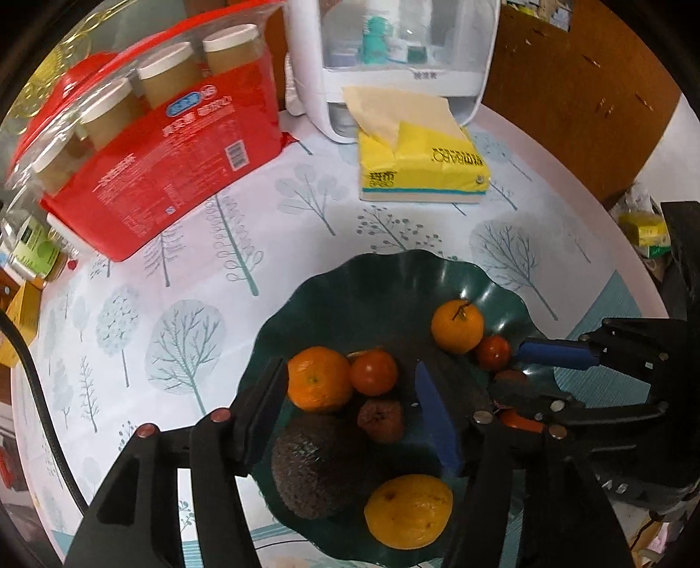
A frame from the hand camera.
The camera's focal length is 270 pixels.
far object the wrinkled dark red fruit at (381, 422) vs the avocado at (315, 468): The wrinkled dark red fruit.
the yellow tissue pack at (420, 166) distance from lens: 8.8 in.
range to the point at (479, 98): 11.0 in.
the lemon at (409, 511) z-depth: 4.3 in.
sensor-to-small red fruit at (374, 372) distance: 6.0 in.
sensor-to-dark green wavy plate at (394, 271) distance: 8.2 in.
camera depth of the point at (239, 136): 9.5 in.
